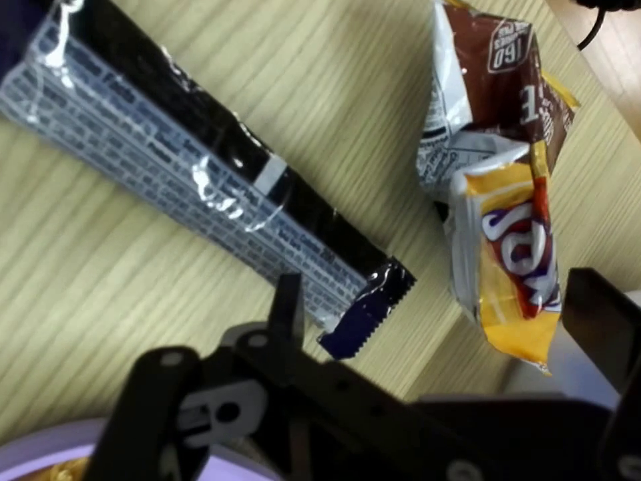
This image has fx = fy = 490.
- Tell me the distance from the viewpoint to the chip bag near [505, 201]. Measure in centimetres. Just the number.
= 16
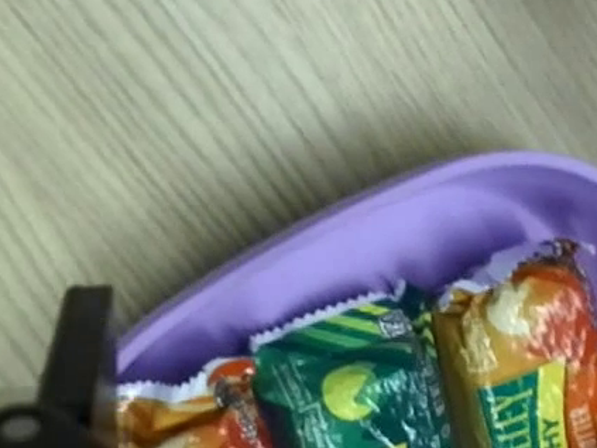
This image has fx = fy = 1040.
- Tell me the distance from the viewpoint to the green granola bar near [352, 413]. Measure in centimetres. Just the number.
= 27
